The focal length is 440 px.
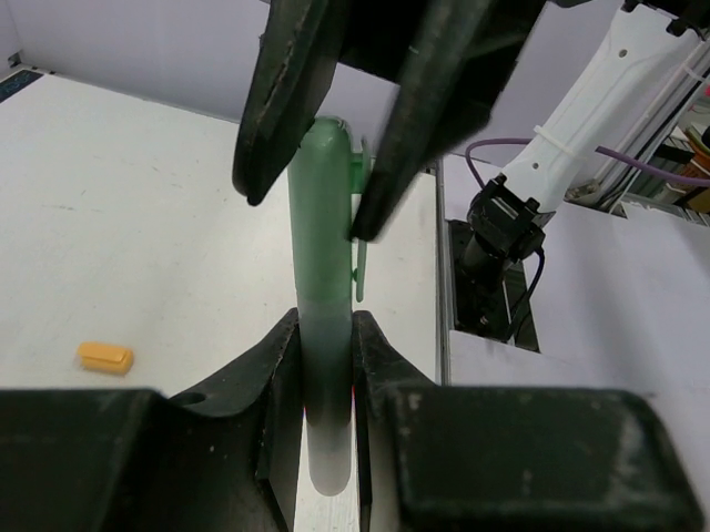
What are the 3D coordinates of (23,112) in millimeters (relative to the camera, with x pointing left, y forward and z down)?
(466, 622, -228)

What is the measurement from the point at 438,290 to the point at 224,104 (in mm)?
500

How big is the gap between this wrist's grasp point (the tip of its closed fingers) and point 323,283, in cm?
4.6

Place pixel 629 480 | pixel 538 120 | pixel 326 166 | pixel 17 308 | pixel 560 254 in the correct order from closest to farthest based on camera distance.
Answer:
1. pixel 629 480
2. pixel 326 166
3. pixel 17 308
4. pixel 560 254
5. pixel 538 120

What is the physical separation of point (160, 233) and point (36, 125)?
278 millimetres

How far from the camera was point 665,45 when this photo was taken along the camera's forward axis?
1.200 feet

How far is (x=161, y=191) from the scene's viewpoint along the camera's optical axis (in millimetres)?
576

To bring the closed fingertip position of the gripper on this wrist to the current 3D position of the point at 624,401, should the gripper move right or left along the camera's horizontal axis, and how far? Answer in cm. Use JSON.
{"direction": "right", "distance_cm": 2.8}

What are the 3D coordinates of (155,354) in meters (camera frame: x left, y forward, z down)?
(0.187, 0.424, 0.082)

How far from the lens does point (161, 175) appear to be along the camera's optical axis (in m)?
0.597

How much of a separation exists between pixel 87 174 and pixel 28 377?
293mm

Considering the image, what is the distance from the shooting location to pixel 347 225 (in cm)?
10.1

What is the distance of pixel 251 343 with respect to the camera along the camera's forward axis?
0.456 meters

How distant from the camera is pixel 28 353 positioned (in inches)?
15.64

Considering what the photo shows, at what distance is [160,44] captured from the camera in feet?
2.301

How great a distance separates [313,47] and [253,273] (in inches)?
17.61

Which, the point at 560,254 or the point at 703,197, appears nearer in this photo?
the point at 560,254

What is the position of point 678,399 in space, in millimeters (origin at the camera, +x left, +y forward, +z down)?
(-411, 533, 161)

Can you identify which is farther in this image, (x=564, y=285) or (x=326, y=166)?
(x=564, y=285)

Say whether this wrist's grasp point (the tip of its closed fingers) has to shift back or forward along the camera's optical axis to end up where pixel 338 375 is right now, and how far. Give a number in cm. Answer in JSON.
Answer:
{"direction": "back", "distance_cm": 3.2}

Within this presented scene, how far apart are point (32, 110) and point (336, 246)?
2.412ft

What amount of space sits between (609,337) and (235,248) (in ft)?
1.663

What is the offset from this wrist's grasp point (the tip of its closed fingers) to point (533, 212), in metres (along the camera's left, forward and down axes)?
(-0.206, 0.316, -0.079)

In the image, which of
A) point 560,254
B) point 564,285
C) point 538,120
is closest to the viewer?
point 564,285

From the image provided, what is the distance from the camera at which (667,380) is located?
55.1 centimetres

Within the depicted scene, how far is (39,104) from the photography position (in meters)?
0.641

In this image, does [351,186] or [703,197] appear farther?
[703,197]
